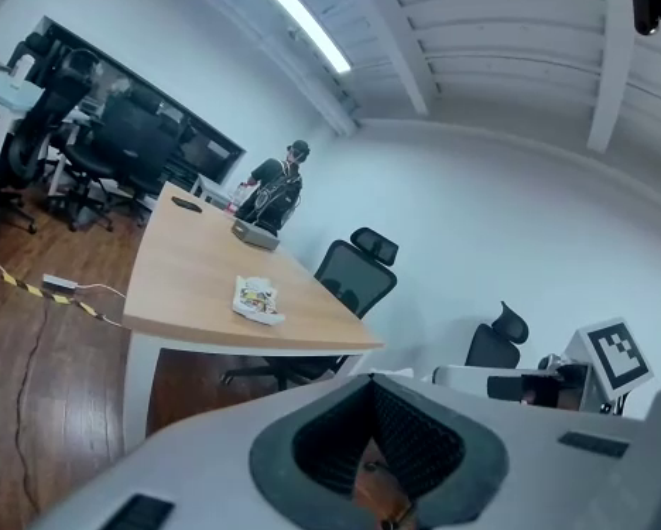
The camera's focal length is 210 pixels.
Question: Determine the additional camera distance of the point at <359, 126> over the point at <390, 362>.
Answer: Approximately 4.2 ft

Question: How far does the pack at <259, 298> lie from the point of view of this shot?
Answer: Approximately 1.5 ft

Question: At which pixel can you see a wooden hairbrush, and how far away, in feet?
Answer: No wooden hairbrush in this image

